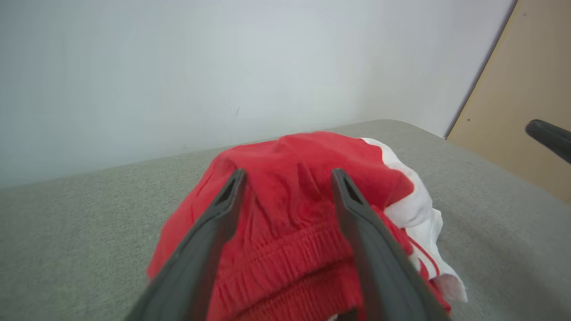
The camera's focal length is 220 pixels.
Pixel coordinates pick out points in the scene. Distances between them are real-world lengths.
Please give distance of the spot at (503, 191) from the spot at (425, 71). 61.5 centimeters
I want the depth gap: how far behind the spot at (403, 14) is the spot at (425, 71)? 18.8 centimeters
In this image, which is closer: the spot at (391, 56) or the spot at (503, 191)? the spot at (503, 191)
